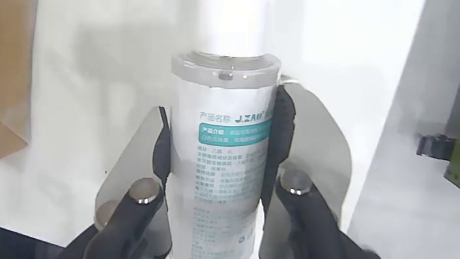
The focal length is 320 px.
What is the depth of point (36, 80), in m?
0.229
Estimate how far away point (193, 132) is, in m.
0.105
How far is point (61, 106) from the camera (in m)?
0.231
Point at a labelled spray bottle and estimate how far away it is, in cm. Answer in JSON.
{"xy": [225, 82], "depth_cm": 9.6}
